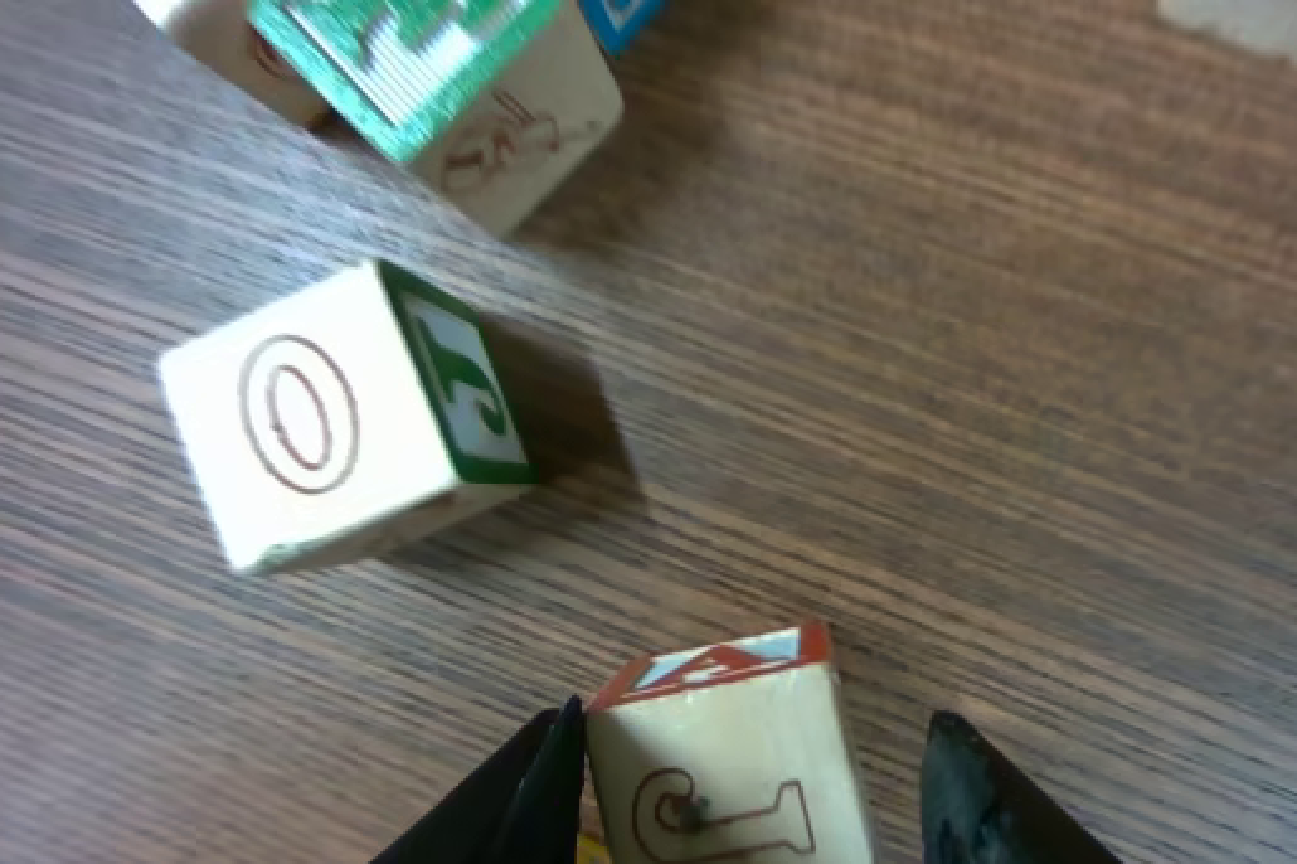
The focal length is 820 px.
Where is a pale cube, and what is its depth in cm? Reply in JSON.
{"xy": [338, 404], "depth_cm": 9.4}
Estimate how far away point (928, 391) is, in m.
0.119
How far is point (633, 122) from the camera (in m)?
0.124
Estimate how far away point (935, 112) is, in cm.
12.1
